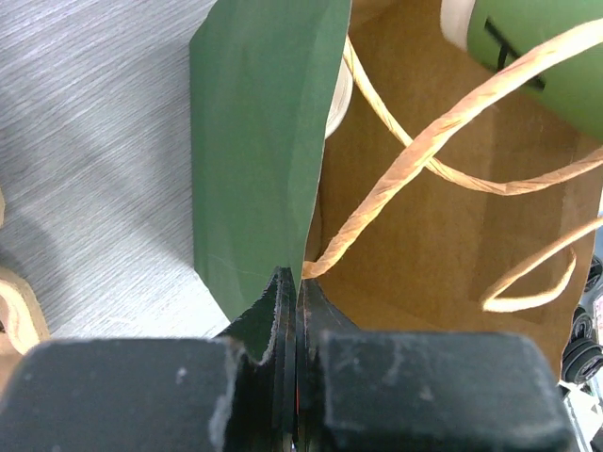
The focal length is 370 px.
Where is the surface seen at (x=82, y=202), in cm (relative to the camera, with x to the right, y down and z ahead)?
(-18.4, -2.1, 30.6)

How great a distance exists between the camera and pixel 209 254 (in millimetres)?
287

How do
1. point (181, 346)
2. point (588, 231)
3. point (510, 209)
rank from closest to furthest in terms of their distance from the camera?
point (181, 346)
point (588, 231)
point (510, 209)

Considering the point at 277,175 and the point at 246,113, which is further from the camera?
the point at 246,113

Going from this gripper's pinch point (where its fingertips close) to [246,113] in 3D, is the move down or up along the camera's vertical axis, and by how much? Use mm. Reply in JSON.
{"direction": "up", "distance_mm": 76}

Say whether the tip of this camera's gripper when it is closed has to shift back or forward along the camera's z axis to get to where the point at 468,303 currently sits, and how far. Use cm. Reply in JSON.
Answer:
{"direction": "forward", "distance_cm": 4.1}

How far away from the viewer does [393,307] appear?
24.3 cm

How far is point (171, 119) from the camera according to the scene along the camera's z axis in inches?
12.86

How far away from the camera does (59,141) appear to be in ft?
0.960

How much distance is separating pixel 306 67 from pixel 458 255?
0.127 m

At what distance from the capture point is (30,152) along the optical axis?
285mm

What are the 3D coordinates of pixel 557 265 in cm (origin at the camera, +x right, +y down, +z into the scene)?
(10.8, 1.6, 15.5)

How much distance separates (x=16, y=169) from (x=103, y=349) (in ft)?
1.073

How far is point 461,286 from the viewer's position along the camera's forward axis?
0.636 feet

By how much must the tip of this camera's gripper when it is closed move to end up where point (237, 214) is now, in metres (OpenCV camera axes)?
(-0.033, -0.026, 0.062)

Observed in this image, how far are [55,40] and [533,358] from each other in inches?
14.20

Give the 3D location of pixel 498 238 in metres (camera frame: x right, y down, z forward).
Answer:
(0.094, 0.005, 0.176)

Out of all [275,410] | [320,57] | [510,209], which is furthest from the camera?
[510,209]

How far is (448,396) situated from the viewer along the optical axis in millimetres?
30

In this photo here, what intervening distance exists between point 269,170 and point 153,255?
222mm

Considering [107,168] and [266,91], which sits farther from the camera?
[107,168]

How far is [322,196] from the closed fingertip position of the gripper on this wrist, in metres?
0.204

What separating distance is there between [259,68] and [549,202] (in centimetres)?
14.0

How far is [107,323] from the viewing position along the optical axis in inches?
12.98

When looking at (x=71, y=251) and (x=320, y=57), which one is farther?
(x=71, y=251)

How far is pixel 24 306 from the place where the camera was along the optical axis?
24.3cm

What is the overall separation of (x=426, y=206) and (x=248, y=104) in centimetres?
11.4
